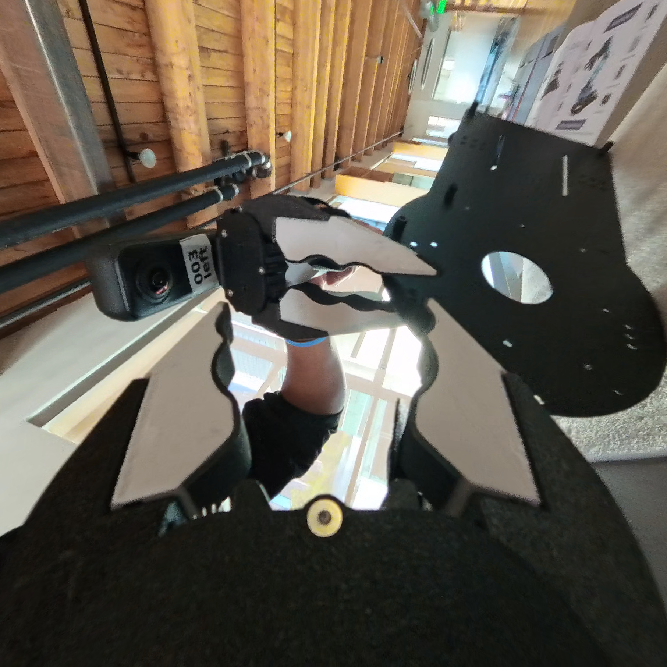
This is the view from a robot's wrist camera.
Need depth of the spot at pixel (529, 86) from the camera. 2695 millimetres
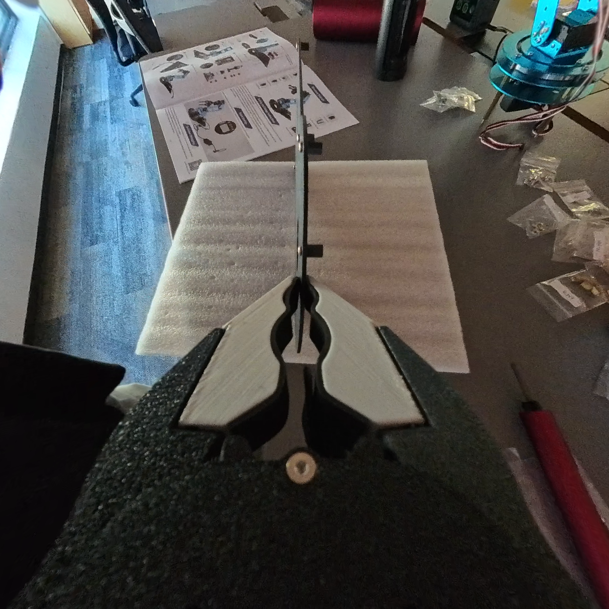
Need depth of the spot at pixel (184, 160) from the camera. 382 millimetres
